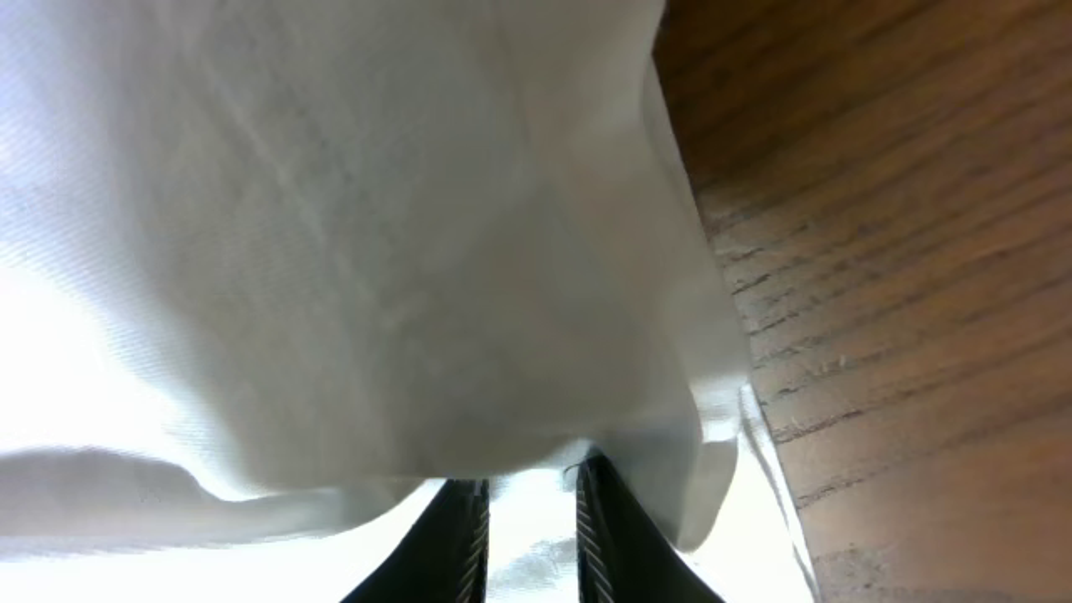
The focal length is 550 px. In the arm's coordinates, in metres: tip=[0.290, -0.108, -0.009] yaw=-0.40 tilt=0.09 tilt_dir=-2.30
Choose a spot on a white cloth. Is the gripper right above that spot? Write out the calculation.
White cloth: at (362, 287)
Spot straight below the gripper: (530, 484)
Offset right in the image ≈ -0.024 m
Offset up in the image ≈ 0.040 m
Image right, in the arm's axes = (cos(yaw), sin(yaw)) = (cos(-0.40), sin(-0.40)) = (0.921, -0.389)
Image up, in the arm's axes = (-sin(yaw), cos(yaw)) = (0.389, 0.921)
Move = offset right * image right + offset up * image up = -0.024 * (0.921, -0.389) + 0.040 * (0.389, 0.921) = (-0.007, 0.046) m
New position = tip + move = (0.290, -0.108) + (-0.007, 0.046) = (0.283, -0.062) m
Length of the move = sqrt((-0.007)^2 + 0.046^2) = 0.047 m
Lined up (within 0.02 m)? 0.047 >= 0.02, so no
